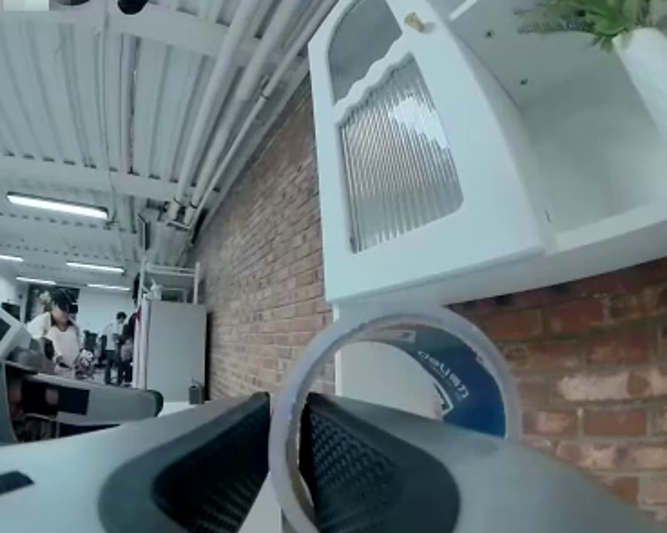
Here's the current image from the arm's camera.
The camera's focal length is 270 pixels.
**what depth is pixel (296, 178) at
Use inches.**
Approx. 50.8in.

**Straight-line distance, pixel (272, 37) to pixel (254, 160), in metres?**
Approx. 0.920m.

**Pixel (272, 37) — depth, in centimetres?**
Approx. 106.4cm.

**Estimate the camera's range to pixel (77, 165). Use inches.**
Approx. 81.5in.

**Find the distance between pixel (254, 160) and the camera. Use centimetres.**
Approx. 186.8cm.

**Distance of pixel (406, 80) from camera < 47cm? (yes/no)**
Yes.

